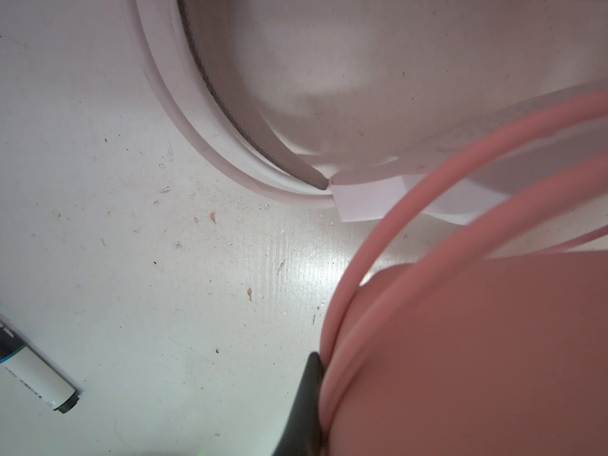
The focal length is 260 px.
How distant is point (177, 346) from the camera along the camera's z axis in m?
0.233

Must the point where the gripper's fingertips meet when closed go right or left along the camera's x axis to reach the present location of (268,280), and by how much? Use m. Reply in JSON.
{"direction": "left", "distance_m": 0.035}

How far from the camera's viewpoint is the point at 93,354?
240 millimetres

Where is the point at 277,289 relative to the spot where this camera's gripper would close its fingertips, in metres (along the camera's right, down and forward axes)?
(-0.028, -0.003, 0.113)

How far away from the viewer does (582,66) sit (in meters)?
0.140

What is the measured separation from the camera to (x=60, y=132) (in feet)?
0.573

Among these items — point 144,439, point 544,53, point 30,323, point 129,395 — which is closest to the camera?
point 544,53

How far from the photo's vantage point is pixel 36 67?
0.533 ft

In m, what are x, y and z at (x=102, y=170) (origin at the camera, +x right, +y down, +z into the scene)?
(-0.133, -0.036, 0.182)

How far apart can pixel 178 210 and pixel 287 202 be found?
0.254ft

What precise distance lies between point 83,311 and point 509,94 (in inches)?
13.61

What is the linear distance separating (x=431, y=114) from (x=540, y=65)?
6.9cm

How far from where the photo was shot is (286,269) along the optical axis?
201mm

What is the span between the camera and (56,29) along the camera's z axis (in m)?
0.155

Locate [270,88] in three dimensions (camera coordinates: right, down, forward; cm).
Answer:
(-2.0, -8.0, 15.7)

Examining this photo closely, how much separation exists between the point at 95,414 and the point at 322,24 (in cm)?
36.8

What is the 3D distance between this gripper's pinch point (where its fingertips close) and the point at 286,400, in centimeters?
19.0

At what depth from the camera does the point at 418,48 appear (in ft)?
0.471

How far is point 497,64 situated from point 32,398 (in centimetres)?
45.5

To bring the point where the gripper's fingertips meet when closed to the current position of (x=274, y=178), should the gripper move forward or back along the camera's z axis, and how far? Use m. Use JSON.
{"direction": "forward", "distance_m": 0.073}

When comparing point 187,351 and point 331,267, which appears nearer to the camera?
point 331,267

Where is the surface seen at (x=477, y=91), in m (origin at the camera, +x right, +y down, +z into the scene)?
(0.109, -0.080, 0.149)

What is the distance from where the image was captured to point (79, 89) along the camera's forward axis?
0.542 ft

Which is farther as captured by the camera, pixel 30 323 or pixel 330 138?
pixel 30 323

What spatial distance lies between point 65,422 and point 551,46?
0.489 metres

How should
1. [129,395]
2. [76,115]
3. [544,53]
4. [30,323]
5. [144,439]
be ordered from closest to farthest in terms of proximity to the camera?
1. [544,53]
2. [76,115]
3. [30,323]
4. [129,395]
5. [144,439]

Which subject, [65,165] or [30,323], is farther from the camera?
[30,323]
